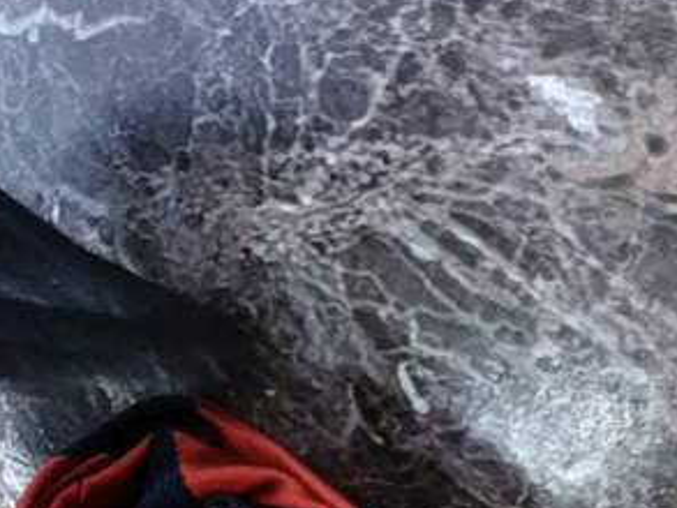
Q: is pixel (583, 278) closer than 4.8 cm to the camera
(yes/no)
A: No
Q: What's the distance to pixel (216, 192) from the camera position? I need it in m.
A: 0.116
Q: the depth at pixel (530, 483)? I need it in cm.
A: 8.8
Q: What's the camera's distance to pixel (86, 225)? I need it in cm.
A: 14.1
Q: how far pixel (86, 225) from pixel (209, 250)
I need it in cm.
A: 3.5
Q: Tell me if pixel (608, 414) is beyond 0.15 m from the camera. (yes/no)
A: No
